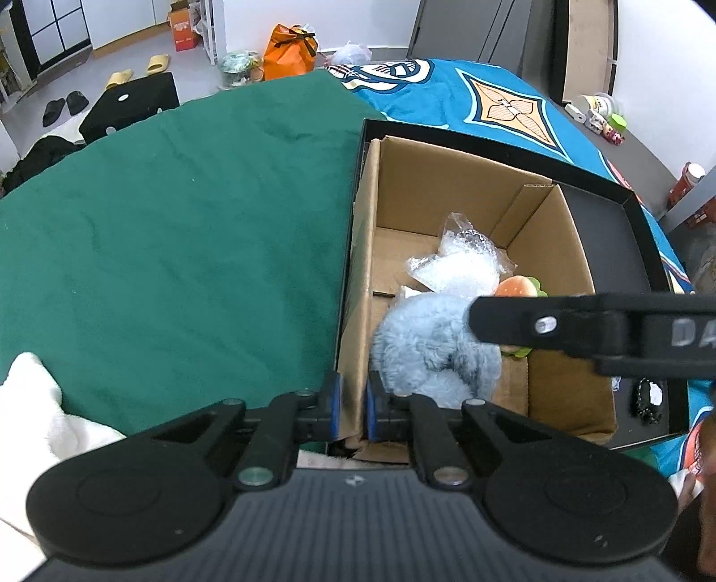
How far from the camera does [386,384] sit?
16.0 centimetres

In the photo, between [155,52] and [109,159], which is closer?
[109,159]

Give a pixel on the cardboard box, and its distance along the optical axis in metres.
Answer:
[555,251], 0.222 metres

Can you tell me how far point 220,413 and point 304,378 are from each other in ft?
0.52

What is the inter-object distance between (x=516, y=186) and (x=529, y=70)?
61.0cm

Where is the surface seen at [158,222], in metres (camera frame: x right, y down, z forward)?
(-0.196, -0.077, 0.289)

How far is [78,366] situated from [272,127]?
0.34 meters

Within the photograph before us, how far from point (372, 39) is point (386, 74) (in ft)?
3.83

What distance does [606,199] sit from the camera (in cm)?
37.2

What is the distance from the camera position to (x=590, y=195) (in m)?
0.37

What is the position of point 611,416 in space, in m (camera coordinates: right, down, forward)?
(0.151, 0.069, 0.142)

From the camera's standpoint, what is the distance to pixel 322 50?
1.16 m

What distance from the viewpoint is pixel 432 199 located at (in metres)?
0.26

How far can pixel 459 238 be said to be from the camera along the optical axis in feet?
0.81

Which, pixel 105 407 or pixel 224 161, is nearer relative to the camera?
pixel 105 407

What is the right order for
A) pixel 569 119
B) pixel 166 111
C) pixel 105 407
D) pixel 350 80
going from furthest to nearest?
1. pixel 569 119
2. pixel 350 80
3. pixel 166 111
4. pixel 105 407

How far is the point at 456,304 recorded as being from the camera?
17.6 centimetres

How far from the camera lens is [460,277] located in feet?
0.79
